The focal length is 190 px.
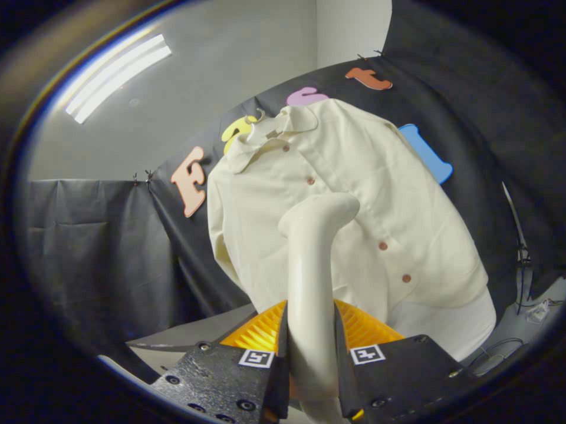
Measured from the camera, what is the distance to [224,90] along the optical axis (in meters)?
1.122

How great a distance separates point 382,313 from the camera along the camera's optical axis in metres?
0.224

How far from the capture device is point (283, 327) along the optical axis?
0.094m

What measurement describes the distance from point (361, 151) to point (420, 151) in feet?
1.593

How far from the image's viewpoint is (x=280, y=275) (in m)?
0.307

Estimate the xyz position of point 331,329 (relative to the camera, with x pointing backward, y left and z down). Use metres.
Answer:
(-0.091, -0.025, 0.079)

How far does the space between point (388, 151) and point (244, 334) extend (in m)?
0.374

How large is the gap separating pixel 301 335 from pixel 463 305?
0.304 meters

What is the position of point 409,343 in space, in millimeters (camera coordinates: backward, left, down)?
(-52, -53, 68)

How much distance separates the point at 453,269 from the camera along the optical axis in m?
0.201

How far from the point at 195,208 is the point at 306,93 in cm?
83.8

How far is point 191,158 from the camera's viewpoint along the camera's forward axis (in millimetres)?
884

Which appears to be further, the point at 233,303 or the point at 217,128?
the point at 217,128

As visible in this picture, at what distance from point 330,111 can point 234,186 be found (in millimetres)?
293

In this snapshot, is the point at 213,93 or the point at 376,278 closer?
the point at 376,278

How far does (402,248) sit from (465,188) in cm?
57.8

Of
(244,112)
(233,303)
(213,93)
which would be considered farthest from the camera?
(213,93)

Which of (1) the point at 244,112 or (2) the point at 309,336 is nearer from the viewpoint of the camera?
(2) the point at 309,336

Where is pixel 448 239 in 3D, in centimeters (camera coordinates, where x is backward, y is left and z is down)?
(-22.0, -26.0, 4.9)

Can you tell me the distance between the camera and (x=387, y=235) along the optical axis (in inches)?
10.53

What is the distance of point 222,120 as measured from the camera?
91.9 centimetres

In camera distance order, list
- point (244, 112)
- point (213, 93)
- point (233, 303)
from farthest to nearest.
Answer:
1. point (213, 93)
2. point (244, 112)
3. point (233, 303)

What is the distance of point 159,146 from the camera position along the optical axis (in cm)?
117.9
